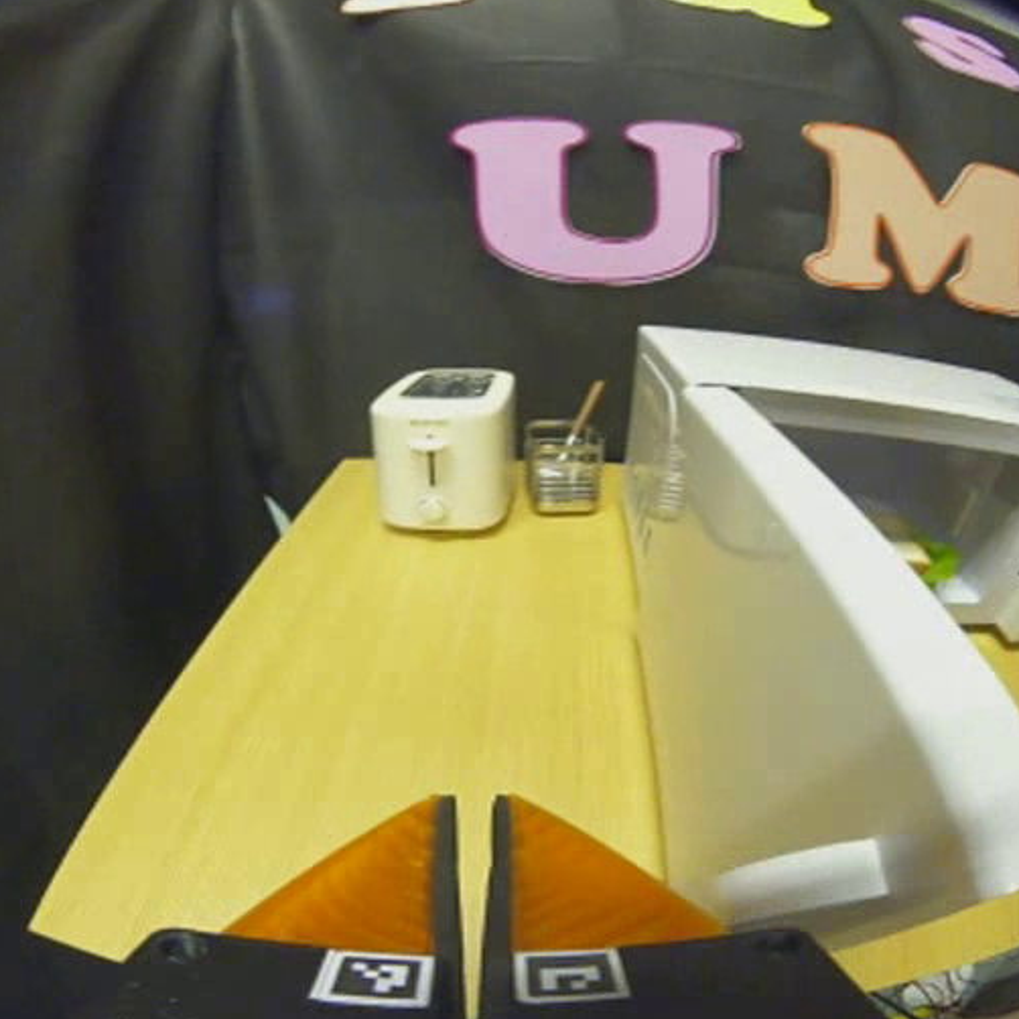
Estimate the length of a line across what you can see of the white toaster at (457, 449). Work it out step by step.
Real span ≈ 12.5 cm
Edge pixels: (374, 453), (511, 447)
Span in the image = sqrt((511 - 374)^2 + (453 - 447)^2) = 137 px
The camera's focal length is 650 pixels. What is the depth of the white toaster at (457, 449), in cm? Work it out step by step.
Depth = focal length * real span / span in the image = 650 * 12.5 / 137 = 59.3 cm
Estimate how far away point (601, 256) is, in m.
0.636
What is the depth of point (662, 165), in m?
0.553
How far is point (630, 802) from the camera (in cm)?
34.5
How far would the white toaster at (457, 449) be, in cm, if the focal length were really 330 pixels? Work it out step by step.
Depth = focal length * real span / span in the image = 330 * 12.5 / 137 = 30.1 cm
